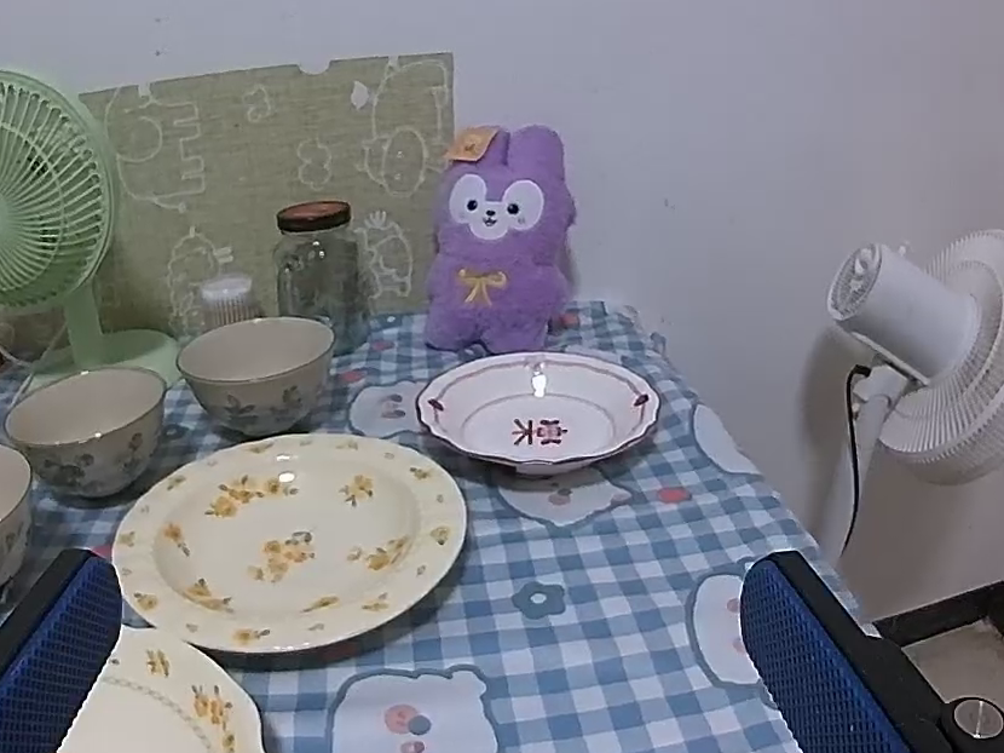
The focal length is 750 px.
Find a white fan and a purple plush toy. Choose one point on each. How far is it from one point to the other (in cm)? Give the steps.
White fan: at (970, 334), depth ≈ 61.9 cm
Purple plush toy: at (507, 208), depth ≈ 67.7 cm
Offset across the image ≈ 49.7 cm
Depth offset = 67.7 − 61.9 = 5.8 cm
Total distance = √(offset across the image² + depth offset²) = √(49.7² + 5.8²) = 50.0 cm
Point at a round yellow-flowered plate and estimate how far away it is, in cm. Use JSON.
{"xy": [292, 541], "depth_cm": 43.9}
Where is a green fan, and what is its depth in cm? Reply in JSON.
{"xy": [3, 180], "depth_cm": 50.6}
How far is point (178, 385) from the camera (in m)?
0.676
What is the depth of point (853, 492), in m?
0.735
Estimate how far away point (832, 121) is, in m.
0.744
